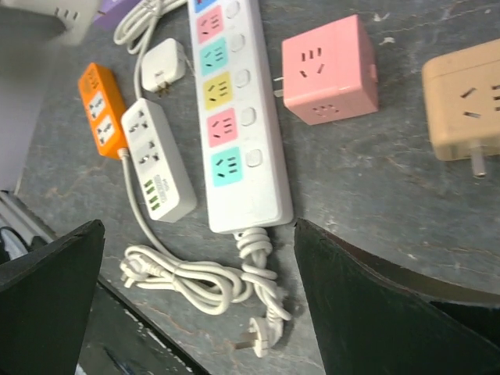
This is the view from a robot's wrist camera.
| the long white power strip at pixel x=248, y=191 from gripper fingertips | 168 millimetres |
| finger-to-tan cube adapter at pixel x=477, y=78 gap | 187 millimetres |
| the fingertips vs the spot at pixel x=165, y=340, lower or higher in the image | higher |
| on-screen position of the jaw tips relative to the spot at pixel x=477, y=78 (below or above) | below |
